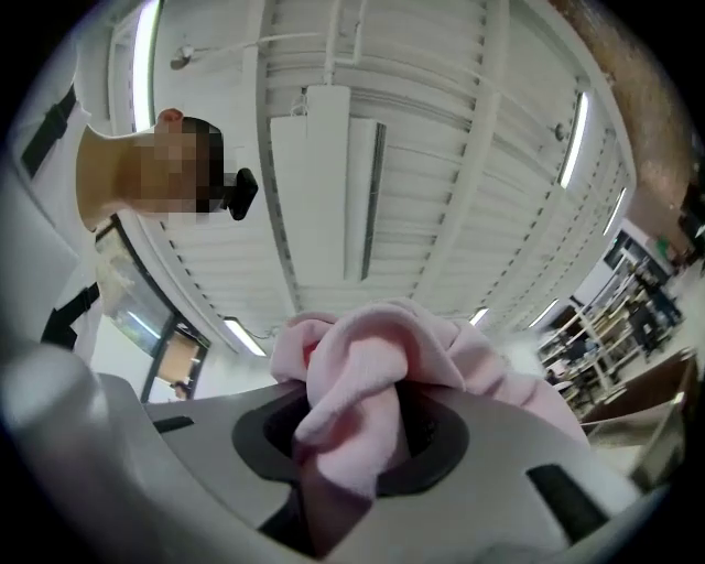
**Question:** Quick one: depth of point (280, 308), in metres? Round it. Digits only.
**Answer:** 2.45

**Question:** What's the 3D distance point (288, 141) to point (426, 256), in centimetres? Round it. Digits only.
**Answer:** 187

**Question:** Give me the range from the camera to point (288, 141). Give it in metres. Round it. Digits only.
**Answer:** 0.83

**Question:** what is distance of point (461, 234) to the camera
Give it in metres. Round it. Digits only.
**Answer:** 1.80

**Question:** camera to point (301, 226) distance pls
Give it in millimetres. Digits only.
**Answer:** 1257

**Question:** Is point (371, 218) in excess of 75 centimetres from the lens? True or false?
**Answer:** True.

